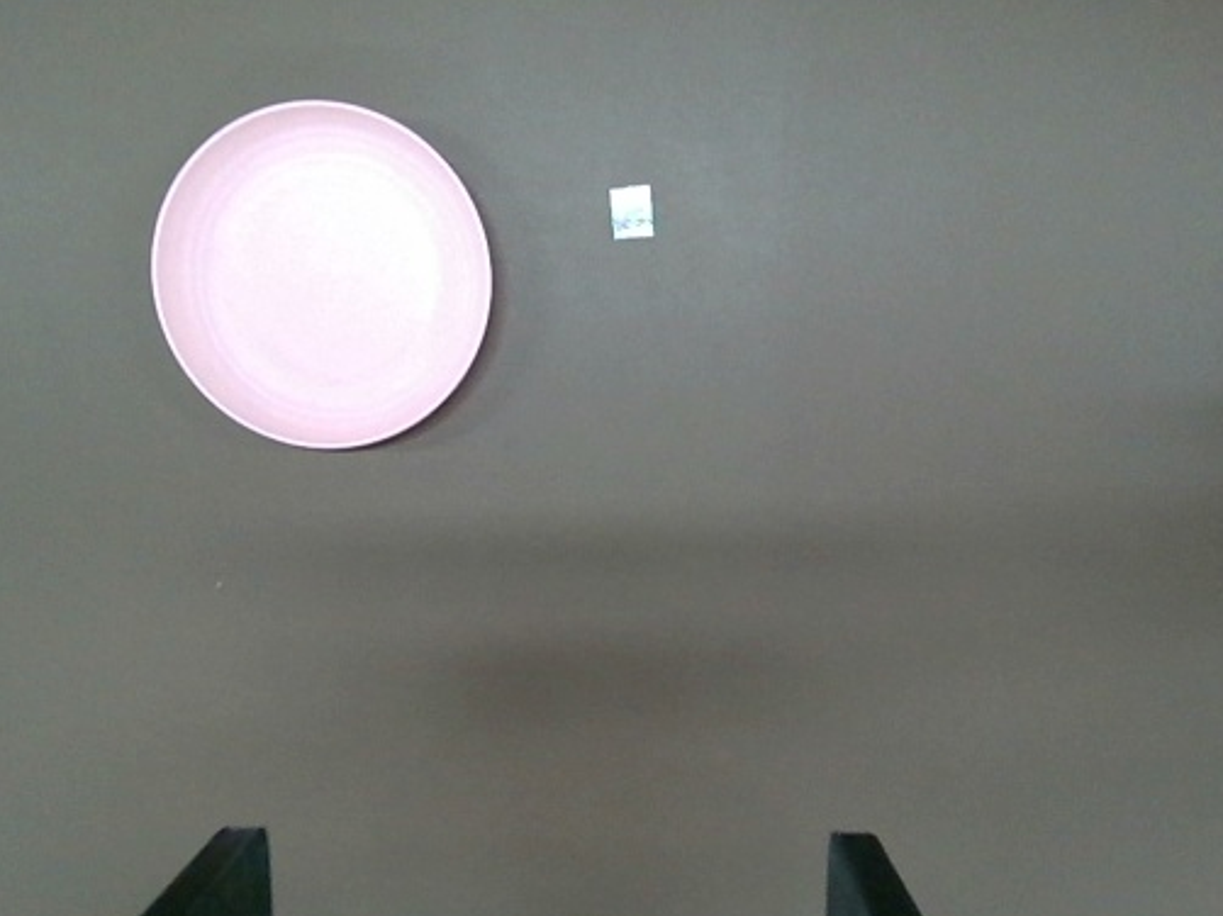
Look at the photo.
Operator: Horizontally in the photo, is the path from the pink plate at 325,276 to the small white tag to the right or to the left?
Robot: right
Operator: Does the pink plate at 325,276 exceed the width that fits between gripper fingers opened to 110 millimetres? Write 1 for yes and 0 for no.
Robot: 1
